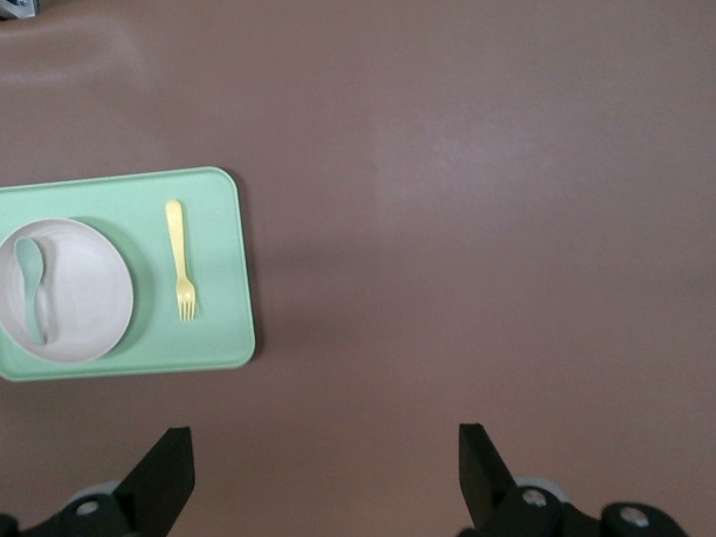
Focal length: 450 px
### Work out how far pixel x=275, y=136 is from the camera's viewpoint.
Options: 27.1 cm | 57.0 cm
57.0 cm

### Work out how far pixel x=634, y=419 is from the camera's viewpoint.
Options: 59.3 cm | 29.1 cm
59.3 cm

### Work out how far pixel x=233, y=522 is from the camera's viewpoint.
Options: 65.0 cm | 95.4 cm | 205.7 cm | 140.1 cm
65.0 cm

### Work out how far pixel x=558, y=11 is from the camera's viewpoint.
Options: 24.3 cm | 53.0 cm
53.0 cm

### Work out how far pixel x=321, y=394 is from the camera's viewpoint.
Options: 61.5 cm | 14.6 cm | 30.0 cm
61.5 cm

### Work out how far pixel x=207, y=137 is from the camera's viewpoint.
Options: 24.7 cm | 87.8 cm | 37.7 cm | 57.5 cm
57.5 cm

